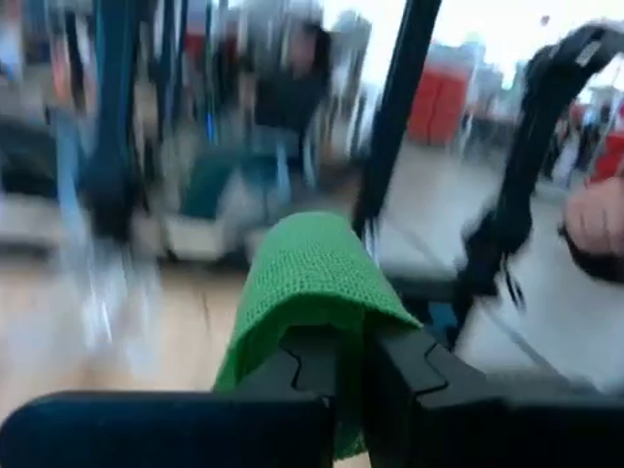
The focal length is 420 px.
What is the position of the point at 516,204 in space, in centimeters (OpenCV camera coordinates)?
(32.1, -4.6, 66.8)

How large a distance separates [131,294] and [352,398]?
1.543 ft

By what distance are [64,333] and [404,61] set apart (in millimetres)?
512

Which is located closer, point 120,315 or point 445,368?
point 445,368

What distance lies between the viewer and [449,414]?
0.05 meters

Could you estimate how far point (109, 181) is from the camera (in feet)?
1.72

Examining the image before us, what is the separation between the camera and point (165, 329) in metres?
0.48

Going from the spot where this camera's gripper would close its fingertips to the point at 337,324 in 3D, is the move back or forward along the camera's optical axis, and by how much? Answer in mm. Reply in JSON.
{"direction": "back", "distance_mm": 25}

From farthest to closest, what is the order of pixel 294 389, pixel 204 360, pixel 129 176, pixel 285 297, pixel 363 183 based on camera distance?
pixel 363 183, pixel 129 176, pixel 204 360, pixel 285 297, pixel 294 389

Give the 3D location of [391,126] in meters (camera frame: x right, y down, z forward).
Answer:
(0.108, -0.145, 0.575)

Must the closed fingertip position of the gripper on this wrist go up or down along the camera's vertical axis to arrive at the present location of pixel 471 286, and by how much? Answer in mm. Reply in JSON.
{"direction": "down", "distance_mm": 71}

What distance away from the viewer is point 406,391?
0.06 metres

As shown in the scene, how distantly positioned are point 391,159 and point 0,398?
0.51 meters

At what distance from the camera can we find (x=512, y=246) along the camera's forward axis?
27.39 inches

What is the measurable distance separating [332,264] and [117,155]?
50.2cm

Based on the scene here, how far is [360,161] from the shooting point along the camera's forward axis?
601 millimetres

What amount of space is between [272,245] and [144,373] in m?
0.36

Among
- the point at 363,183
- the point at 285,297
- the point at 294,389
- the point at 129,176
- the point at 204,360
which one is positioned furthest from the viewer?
the point at 363,183

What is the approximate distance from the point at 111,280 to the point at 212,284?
140 millimetres

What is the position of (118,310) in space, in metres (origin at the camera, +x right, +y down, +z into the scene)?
(-0.222, 0.087, 0.475)

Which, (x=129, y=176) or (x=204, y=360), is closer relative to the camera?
(x=204, y=360)

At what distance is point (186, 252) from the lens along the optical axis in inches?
24.49

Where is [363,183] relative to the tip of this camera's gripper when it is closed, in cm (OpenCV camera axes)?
(6.6, -9.2, 50.0)

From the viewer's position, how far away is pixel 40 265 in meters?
0.55

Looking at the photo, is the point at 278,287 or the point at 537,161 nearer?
the point at 278,287

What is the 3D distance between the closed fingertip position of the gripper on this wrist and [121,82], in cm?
48.8

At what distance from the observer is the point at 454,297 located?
0.72m
